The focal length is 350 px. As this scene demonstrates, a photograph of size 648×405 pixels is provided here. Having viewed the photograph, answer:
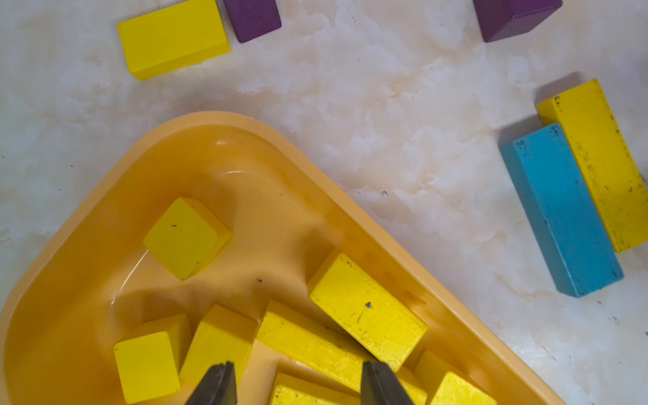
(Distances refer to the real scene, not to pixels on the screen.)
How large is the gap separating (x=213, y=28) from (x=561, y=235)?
0.227m

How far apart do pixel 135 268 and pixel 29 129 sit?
10.6 cm

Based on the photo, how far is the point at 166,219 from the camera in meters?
0.173

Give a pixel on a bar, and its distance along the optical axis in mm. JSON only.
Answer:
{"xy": [602, 163], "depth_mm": 212}

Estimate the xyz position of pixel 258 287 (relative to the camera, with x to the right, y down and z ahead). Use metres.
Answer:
(-0.040, 0.047, 0.206)

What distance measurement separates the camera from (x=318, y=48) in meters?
0.214

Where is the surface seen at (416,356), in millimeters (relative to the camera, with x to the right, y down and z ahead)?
(53, 84, 212)

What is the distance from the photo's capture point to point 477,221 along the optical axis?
0.725 ft

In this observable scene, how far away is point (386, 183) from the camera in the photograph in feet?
0.711

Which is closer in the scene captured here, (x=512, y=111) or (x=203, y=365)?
(x=203, y=365)

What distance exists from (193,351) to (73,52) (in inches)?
7.29

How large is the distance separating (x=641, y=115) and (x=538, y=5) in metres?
0.099

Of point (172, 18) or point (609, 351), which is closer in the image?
point (172, 18)

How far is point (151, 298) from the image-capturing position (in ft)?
0.655

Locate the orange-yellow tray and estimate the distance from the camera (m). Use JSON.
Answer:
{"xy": [46, 310], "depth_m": 0.154}

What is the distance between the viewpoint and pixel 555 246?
0.689 ft

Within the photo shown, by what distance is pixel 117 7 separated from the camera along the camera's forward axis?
204 millimetres

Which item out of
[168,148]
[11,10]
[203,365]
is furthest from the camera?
[11,10]

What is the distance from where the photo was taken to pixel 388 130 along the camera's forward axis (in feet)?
0.712
